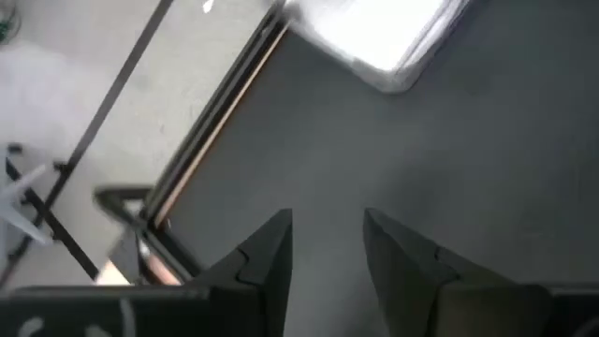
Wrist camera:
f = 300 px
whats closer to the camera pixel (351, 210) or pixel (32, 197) pixel (351, 210)
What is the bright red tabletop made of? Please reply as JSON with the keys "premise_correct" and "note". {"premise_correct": false, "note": "The tabletop is dark grey, not bright red, and its material can't be told for sure from the photo."}
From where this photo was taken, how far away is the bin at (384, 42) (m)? 0.324 m
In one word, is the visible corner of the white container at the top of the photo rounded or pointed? Rounded
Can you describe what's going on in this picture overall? A black two-fingered gripper is held open over a dark grey work surface that is mostly bare. A white container sits at the far side of the surface, partly cut off by the top of the photo. Beyond the table's edge on the left, there is a pale floor with a dark line across it and some blurry black and white objects.
